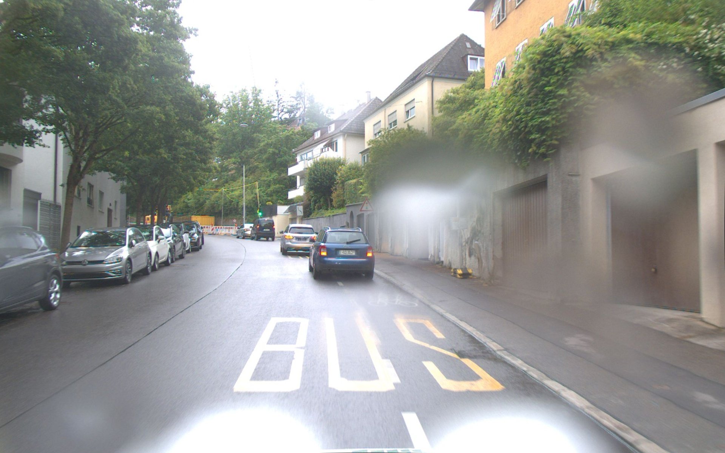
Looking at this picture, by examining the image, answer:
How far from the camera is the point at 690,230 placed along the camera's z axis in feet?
29.7

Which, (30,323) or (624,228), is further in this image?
(624,228)

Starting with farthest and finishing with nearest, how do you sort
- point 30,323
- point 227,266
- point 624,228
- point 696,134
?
point 227,266
point 624,228
point 30,323
point 696,134

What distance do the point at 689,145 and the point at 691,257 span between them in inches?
62.9

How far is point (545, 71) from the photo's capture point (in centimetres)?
1174

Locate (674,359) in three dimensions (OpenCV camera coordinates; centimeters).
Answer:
(332, 141, 660)

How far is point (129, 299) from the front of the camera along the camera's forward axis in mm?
12533

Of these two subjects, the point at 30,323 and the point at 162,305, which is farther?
the point at 162,305

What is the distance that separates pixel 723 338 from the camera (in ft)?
24.3

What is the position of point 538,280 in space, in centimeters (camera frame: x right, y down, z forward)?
(380, 123, 1364)

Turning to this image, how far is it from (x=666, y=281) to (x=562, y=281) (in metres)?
2.30

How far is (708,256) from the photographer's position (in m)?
8.26

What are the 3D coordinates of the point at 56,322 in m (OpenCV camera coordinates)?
(-5.08, 1.55, 9.92)

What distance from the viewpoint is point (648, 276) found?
33.3ft

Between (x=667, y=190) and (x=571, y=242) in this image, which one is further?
(x=571, y=242)

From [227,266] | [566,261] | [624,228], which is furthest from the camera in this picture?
[227,266]

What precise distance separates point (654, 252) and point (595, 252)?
57.1 inches

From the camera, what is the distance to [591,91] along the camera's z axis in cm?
1144

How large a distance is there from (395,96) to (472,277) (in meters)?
33.2

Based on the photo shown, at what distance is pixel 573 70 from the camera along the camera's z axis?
11281mm

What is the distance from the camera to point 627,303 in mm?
10603

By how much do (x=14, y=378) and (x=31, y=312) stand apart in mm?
5842

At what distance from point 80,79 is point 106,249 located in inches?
165
